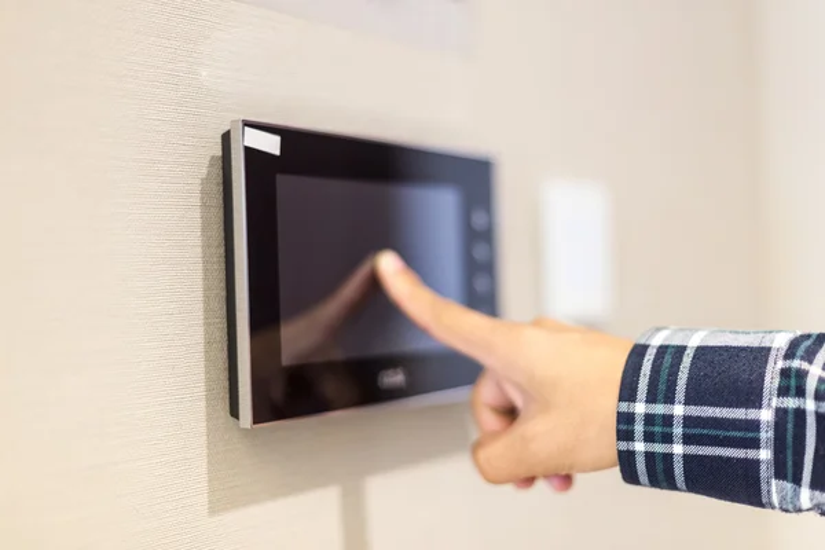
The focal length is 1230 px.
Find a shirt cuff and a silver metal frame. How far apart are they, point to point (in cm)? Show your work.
Shirt cuff: pixel (711, 417), depth ~ 66.2 cm
Silver metal frame: pixel (246, 326), depth ~ 70.0 cm
Gap in the image plane ~ 25.9 cm
Depth gap = 70.0 - 66.2 = 3.8 cm
Total distance = sqrt(gap in the image plane**2 + depth gap**2) = sqrt(25.9**2 + 3.8**2) = 26.2 cm
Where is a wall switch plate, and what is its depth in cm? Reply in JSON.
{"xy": [576, 252], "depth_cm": 94.2}
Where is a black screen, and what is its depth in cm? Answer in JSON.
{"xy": [349, 244], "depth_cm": 76.1}
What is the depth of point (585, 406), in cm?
68.5
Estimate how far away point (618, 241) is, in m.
0.994
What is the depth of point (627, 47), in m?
1.015
